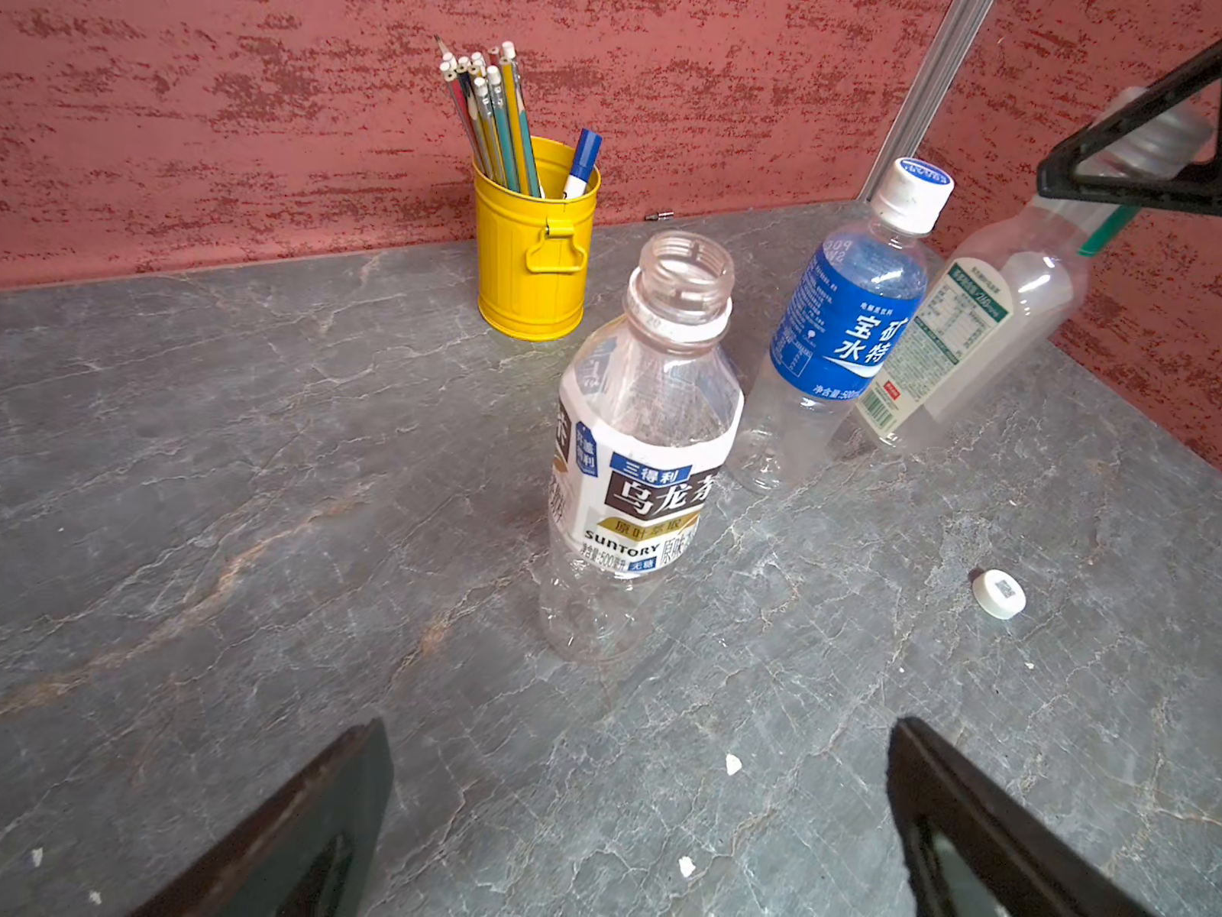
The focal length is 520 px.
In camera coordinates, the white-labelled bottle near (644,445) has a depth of 158 mm.
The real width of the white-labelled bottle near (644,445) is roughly 58 mm.
